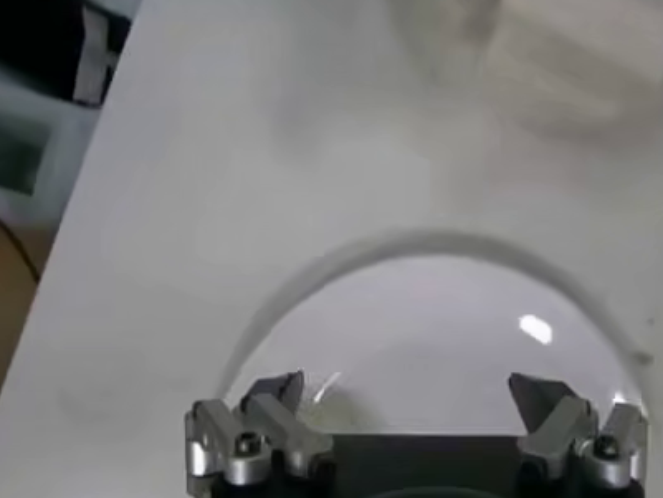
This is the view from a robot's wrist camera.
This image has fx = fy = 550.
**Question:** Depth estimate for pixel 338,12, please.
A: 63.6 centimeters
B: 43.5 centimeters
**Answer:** B

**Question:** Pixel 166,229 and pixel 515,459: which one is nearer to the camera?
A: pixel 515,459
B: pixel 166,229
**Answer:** A

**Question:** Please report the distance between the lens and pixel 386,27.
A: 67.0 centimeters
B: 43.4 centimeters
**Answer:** B

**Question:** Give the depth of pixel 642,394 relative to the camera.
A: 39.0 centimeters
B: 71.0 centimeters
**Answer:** A

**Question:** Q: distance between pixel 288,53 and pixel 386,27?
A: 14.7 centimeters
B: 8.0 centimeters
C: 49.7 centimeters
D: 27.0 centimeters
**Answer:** B

